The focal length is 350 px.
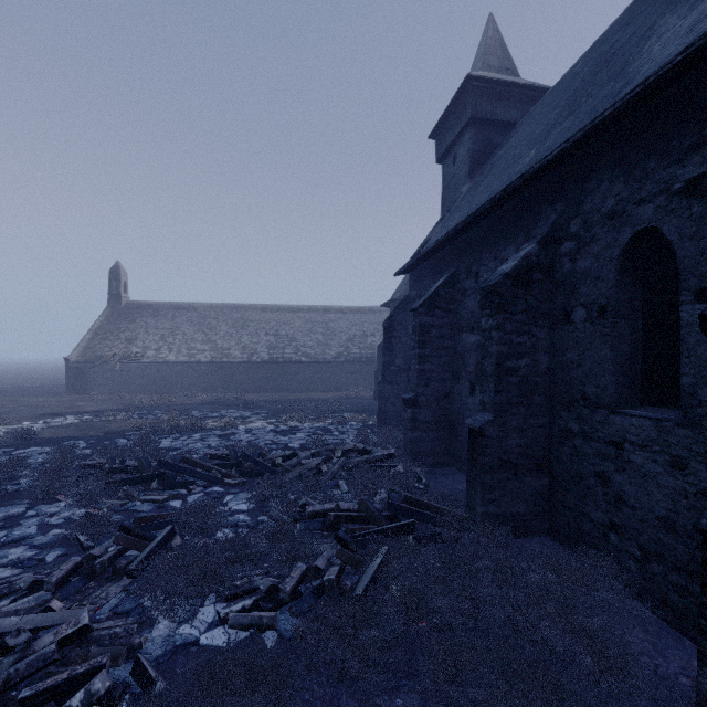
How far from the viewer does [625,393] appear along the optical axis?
5633 millimetres

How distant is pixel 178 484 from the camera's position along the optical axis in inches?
360

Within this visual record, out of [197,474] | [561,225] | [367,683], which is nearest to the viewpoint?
[367,683]

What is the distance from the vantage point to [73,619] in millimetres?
4148

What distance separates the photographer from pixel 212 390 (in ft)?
106

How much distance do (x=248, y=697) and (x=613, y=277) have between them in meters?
7.19

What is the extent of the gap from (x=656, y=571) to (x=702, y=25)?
7.15 meters

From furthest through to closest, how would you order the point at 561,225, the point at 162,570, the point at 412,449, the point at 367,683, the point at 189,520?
1. the point at 412,449
2. the point at 189,520
3. the point at 561,225
4. the point at 162,570
5. the point at 367,683

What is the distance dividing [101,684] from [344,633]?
8.02 feet

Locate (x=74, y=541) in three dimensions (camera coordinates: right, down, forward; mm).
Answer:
(-5184, 3501, 6570)

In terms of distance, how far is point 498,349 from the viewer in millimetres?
6828

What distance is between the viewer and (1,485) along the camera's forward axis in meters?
8.88

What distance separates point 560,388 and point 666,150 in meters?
3.89

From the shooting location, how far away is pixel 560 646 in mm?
4070

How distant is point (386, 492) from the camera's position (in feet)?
28.6

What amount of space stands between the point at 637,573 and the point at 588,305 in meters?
4.11

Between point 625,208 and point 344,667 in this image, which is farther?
point 625,208

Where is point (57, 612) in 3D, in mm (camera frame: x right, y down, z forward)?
(-3693, 3238, 4418)

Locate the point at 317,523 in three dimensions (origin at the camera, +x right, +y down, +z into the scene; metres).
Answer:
(-0.70, 3.30, 6.89)

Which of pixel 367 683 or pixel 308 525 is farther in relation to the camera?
pixel 308 525

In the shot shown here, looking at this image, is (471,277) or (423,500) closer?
(423,500)

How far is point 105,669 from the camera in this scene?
11.8 ft

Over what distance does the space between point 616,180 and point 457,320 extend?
581 cm
